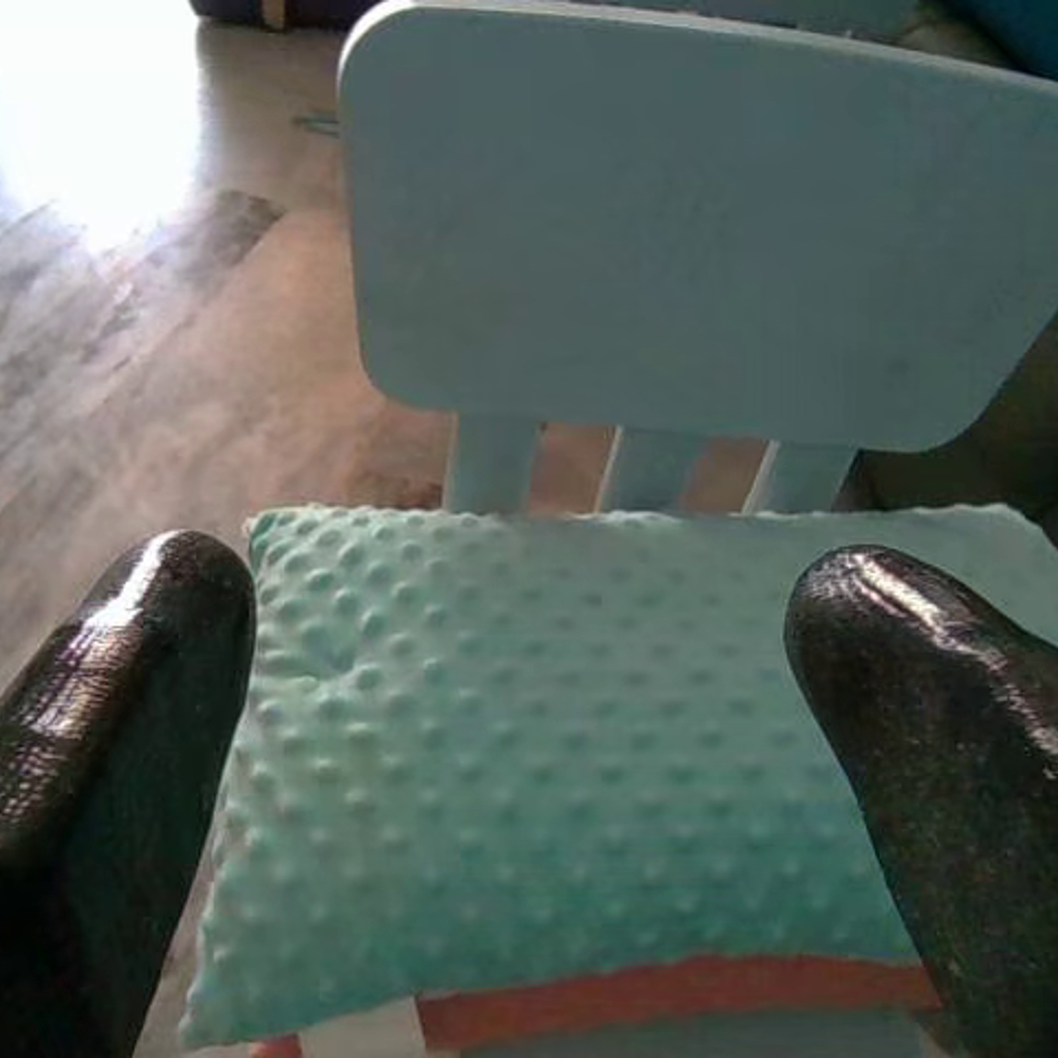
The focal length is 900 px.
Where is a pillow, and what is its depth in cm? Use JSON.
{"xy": [571, 748], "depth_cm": 37.5}
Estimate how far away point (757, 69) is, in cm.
38.5
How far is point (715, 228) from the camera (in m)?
0.427
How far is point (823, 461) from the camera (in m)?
0.525
